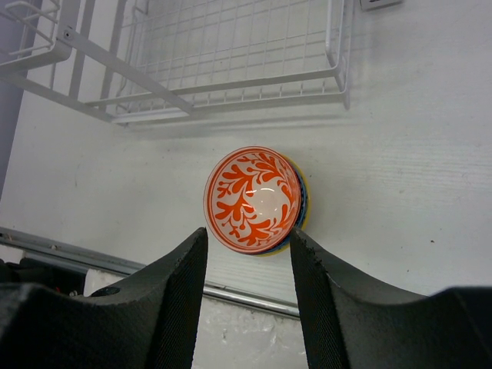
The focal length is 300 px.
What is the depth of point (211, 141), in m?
0.457
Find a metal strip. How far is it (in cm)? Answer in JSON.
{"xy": [64, 255], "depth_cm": 55.8}
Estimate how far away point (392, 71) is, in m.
0.359
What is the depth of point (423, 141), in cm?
33.4
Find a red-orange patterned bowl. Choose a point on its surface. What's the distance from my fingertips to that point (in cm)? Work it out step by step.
Where the fingertips would meet: at (249, 225), depth ≈ 14.9 cm
Red-orange patterned bowl: at (251, 197), depth ≈ 36.8 cm
Forward = object depth − fingertip depth = 36.8 − 14.9 = 21.9 cm
Right of the fingertips ≈ 0.1 cm
Down from the fingertips ≈ -0.7 cm
Straight-line distance = √(forward² + right² + down²) = √(21.9² + 0.1² + (-0.7)²) = 21.9 cm
